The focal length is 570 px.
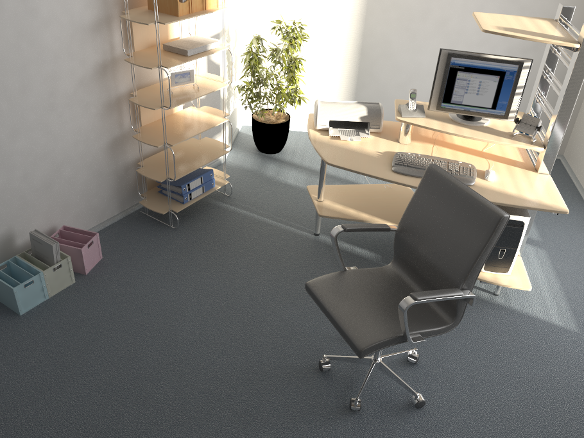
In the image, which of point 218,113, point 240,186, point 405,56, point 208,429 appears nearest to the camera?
point 208,429

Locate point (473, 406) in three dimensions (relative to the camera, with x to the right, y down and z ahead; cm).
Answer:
(89, 92, 279)

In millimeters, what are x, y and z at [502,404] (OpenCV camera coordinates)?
(1044, 922, 2813)

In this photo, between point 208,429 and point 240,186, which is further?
point 240,186

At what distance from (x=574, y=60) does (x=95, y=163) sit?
9.36 feet

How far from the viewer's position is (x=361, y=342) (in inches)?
93.1

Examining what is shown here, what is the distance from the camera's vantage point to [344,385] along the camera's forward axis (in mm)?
2853

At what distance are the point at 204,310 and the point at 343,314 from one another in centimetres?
105

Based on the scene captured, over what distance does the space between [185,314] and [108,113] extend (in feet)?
4.56

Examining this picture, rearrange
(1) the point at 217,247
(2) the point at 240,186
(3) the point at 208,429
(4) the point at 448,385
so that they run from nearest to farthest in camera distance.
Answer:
1. (3) the point at 208,429
2. (4) the point at 448,385
3. (1) the point at 217,247
4. (2) the point at 240,186

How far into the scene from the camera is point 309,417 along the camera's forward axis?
268cm

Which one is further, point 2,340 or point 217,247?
point 217,247

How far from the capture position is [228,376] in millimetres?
2858

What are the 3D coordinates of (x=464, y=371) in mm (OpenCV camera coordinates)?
(904, 802, 2981)

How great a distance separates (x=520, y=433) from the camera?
2.68 metres

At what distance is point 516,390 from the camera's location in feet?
9.49

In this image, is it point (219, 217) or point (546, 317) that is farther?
point (219, 217)

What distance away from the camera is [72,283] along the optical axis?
337 cm

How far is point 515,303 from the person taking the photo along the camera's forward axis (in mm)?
3471

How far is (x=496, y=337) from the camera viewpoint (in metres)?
3.21

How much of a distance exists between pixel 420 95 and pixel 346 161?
2.11 meters

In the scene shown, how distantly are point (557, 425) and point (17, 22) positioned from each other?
3338 millimetres

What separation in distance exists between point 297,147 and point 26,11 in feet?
8.61
